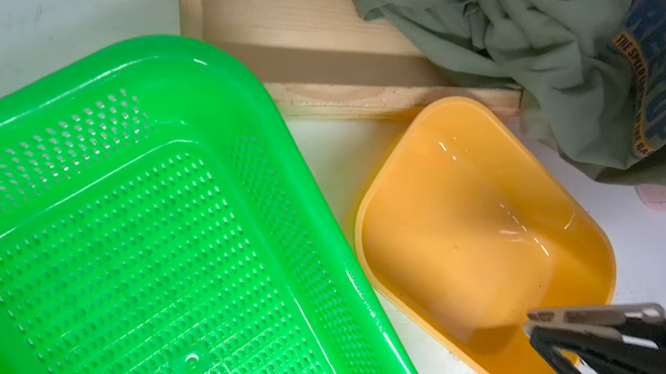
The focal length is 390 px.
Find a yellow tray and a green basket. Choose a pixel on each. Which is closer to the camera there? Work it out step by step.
Yellow tray: at (479, 243), depth ≈ 38.7 cm
Green basket: at (90, 258), depth ≈ 29.1 cm
Comparison: 29.1 < 38.7
Closer to the camera: green basket
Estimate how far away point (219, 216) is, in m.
0.32
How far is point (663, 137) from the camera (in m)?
0.30
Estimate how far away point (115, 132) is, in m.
0.26
